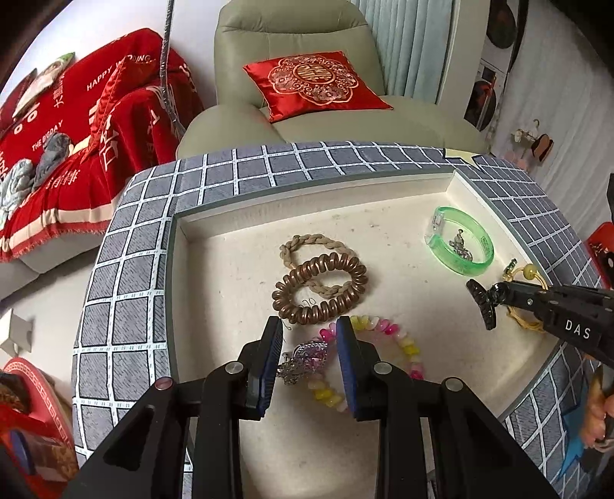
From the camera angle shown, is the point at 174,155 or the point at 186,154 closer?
the point at 186,154

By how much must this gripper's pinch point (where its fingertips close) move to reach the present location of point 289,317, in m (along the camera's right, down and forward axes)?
(-0.012, -0.002, 0.010)

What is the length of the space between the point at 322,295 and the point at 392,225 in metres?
0.098

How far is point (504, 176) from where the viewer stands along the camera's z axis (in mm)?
308

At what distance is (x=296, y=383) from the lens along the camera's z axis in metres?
0.124

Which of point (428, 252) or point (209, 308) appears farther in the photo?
point (428, 252)

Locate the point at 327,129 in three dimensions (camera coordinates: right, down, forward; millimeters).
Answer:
(46, -346, 545)

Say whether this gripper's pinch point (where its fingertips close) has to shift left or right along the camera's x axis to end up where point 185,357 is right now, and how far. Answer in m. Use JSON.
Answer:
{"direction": "left", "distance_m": 0.070}

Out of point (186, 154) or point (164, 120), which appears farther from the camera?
point (164, 120)

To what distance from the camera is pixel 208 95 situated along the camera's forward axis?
1.037 m

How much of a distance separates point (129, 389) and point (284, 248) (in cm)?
15.6

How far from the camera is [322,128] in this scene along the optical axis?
1.800 ft

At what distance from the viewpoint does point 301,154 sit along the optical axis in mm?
278

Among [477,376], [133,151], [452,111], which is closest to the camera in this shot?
[477,376]

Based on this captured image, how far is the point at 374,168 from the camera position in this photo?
0.869ft

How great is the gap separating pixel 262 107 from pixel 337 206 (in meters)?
0.792

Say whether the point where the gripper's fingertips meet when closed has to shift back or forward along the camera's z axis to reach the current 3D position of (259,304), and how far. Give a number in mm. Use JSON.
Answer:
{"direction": "forward", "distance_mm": 23}

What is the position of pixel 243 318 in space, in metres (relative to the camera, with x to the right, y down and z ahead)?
(-0.043, 0.036, 0.147)

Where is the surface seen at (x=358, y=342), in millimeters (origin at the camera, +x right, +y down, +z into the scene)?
(21, 34, 95)

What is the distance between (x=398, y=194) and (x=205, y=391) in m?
0.228

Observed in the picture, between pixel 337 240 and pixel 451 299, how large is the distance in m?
0.103

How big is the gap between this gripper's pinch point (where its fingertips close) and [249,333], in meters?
0.040

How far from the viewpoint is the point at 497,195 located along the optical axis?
261mm

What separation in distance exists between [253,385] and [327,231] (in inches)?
5.64

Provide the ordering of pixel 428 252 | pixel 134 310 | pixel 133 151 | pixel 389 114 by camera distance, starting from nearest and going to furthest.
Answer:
pixel 134 310
pixel 428 252
pixel 133 151
pixel 389 114

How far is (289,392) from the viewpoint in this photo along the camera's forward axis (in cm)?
12.1

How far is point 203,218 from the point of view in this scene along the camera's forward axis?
0.560ft
